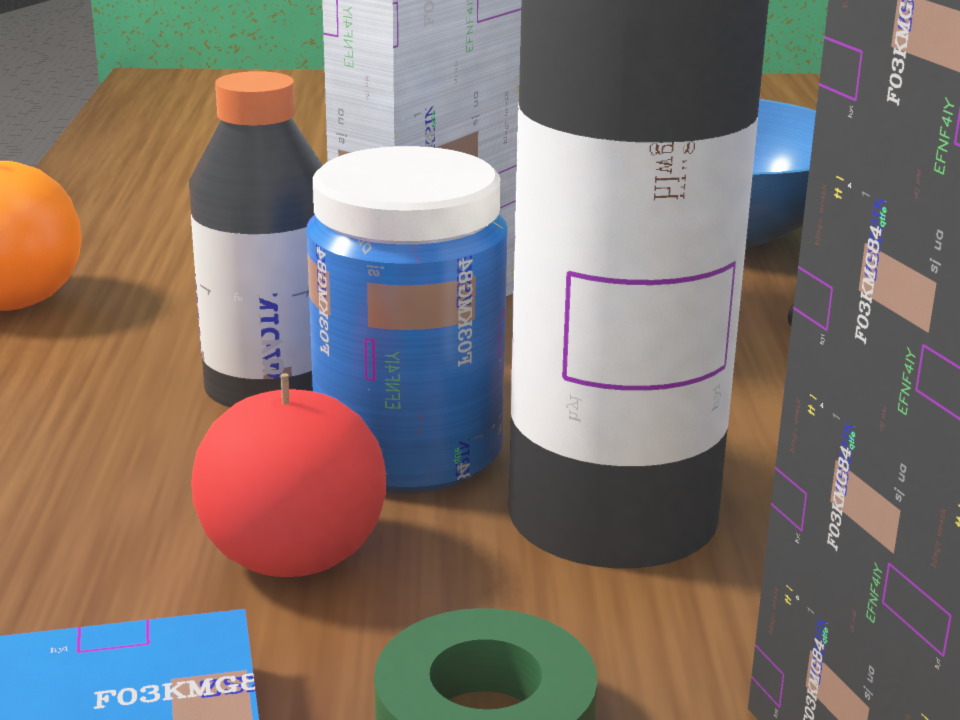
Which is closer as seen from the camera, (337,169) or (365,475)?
(365,475)

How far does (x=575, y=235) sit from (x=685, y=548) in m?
0.12

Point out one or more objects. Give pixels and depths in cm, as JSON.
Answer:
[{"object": "jar", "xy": [412, 307], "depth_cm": 51.0}]

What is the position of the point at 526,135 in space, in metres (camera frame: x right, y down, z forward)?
(0.015, -0.070, 0.465)

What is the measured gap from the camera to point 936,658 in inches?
13.75

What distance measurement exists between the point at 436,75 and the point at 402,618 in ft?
0.81

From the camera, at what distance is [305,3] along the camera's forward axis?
1073 millimetres

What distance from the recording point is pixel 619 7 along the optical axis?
0.43 metres

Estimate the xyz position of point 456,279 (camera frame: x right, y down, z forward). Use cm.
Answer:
(-0.8, -2.8, 51.1)

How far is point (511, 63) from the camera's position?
0.67m

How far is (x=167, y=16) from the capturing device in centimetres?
107.5

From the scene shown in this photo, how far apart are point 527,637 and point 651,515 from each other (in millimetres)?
80

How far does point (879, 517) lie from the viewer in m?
0.36

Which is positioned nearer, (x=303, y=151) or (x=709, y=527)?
(x=709, y=527)

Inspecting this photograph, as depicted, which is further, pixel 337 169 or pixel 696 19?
pixel 337 169

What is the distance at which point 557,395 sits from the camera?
1.595 ft

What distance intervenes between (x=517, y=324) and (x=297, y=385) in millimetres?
139

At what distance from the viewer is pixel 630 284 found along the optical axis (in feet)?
1.51
